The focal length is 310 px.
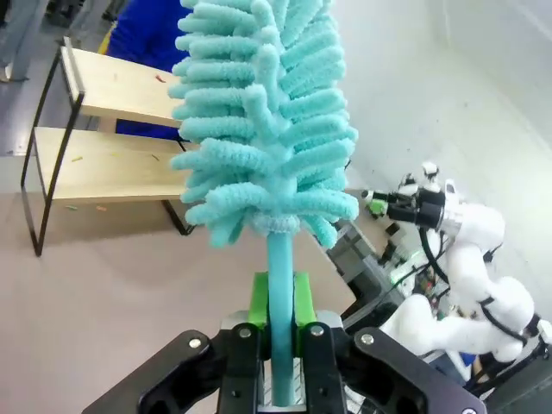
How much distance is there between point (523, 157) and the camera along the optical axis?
101.28 inches

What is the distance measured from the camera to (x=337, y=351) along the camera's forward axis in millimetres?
98

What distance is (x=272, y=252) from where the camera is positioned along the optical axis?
11.6cm

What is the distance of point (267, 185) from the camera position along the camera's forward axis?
0.107 m

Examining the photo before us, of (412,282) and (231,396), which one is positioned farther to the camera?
(412,282)

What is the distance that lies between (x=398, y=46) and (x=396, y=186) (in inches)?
63.25

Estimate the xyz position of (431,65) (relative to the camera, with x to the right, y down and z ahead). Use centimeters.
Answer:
(175.8, -167.3, 300.2)

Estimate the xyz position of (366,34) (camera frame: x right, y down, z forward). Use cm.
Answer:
(83.2, -166.0, 253.9)

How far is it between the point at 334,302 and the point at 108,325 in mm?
781

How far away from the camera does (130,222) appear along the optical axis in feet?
2.352

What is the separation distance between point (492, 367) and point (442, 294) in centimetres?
166.8

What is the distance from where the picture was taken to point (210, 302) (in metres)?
0.724

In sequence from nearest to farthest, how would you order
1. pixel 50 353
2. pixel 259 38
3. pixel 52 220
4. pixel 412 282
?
pixel 259 38 < pixel 50 353 < pixel 52 220 < pixel 412 282

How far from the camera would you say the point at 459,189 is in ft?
10.027

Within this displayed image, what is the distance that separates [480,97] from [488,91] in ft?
0.397

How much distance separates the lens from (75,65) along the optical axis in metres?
0.354

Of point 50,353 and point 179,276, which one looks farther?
point 179,276

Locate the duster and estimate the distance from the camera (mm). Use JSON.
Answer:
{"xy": [263, 130], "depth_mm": 102}
